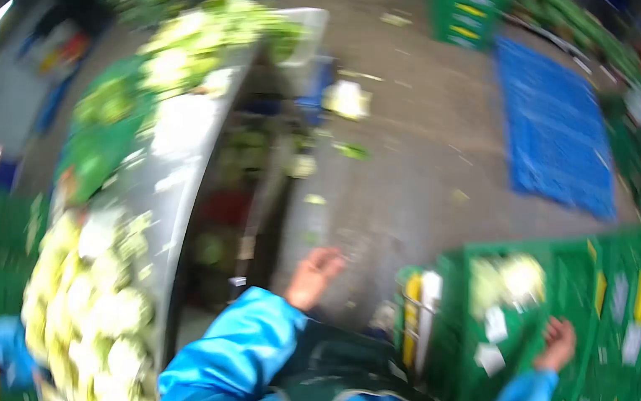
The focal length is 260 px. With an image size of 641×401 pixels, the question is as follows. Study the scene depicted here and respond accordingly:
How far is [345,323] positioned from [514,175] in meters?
1.15

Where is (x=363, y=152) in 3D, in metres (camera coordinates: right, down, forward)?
(0.234, -0.262, 1.368)

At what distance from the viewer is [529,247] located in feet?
3.39

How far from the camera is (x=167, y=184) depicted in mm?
627

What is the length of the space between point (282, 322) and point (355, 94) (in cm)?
139.6

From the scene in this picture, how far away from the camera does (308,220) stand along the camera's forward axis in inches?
53.88

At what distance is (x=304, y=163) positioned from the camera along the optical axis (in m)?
1.40

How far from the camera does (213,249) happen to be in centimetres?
88.8

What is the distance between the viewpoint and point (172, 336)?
544 mm

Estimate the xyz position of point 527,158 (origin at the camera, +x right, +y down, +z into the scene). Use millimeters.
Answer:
(1104, -242, 1028)

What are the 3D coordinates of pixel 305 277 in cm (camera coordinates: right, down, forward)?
(-2.4, 12.4, 40.2)

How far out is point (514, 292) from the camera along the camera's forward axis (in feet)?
1.47

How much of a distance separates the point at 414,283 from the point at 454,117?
102.2 centimetres

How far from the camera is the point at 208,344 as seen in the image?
296mm

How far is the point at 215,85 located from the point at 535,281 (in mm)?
1042

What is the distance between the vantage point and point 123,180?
70.1cm

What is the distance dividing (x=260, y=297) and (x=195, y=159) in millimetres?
412

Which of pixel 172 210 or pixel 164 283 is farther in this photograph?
pixel 172 210

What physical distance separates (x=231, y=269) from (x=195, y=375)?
701 mm
